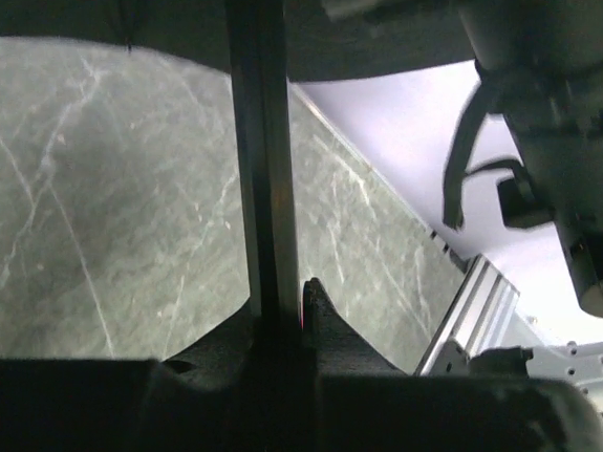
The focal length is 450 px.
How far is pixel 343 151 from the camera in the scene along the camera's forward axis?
67.7 centimetres

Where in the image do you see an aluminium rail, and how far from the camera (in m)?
(475,311), 0.650 m

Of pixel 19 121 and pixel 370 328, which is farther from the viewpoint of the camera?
pixel 370 328

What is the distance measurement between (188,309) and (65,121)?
0.770 feet

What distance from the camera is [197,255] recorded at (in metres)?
0.474

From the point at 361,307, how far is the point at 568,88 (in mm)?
445

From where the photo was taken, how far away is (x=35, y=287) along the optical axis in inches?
15.11

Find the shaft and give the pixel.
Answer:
[261,164]

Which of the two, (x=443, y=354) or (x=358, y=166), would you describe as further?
(x=358, y=166)

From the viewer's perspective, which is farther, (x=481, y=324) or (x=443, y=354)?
(x=481, y=324)

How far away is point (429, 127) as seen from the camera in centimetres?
65.7

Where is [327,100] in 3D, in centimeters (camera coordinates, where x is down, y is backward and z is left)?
(-20.2, -72.8, -4.3)

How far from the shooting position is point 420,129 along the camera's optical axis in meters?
0.668

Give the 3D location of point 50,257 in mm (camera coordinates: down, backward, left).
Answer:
(28, -402, 220)

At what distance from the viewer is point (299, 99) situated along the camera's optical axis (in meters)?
0.686

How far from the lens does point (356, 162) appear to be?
0.681 meters

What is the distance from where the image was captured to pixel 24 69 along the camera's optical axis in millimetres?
478

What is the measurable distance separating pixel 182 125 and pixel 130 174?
0.337ft

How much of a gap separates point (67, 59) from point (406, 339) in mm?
514
